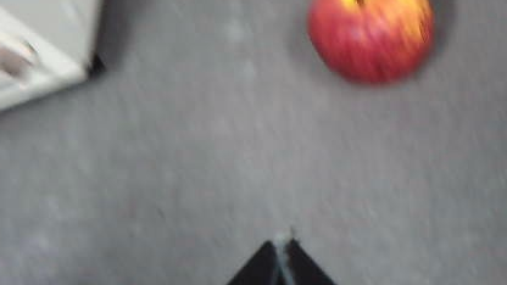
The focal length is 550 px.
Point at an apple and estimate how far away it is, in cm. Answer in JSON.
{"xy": [372, 12], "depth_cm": 32.5}
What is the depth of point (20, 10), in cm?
40.2
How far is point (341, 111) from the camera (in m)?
0.372
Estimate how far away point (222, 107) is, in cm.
41.6
